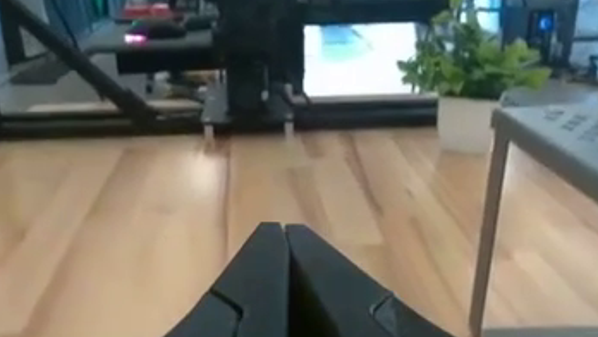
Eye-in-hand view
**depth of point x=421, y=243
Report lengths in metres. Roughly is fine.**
approximately 0.49 meters

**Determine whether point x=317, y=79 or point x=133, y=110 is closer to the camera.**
point x=133, y=110

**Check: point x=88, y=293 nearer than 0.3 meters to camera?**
nope

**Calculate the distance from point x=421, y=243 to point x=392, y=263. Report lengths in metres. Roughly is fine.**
approximately 0.04 meters

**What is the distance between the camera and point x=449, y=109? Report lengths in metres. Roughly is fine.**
approximately 0.66 meters

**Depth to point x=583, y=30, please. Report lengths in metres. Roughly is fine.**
approximately 3.87 meters

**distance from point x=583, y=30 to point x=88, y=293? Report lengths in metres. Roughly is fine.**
approximately 4.12 meters

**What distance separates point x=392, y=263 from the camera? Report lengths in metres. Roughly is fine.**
approximately 0.46 meters

